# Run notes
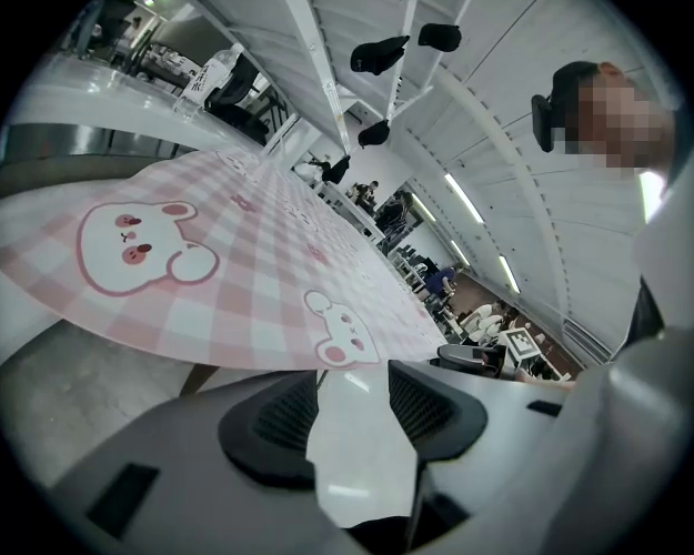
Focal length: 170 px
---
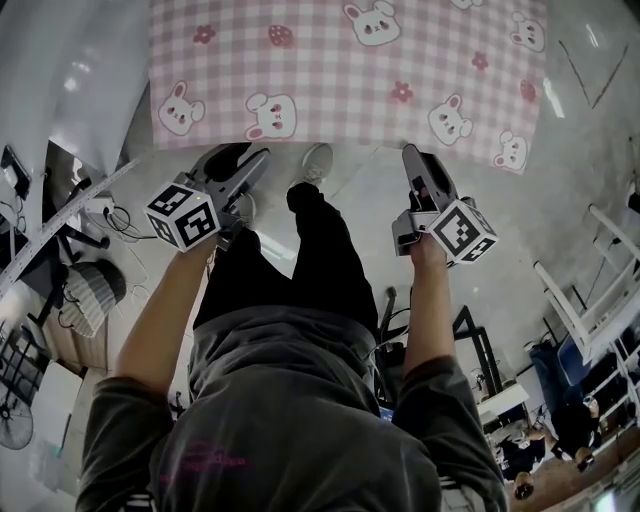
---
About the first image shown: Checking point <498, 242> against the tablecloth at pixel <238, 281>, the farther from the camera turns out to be point <498, 242>.
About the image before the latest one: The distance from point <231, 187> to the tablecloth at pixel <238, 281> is 15.4 cm.
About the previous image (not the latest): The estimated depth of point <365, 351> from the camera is 14.4 cm.
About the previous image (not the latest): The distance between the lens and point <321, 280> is 18.7 cm.
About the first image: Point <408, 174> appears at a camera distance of 407.4 cm.
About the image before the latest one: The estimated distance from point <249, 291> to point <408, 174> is 520.5 cm.
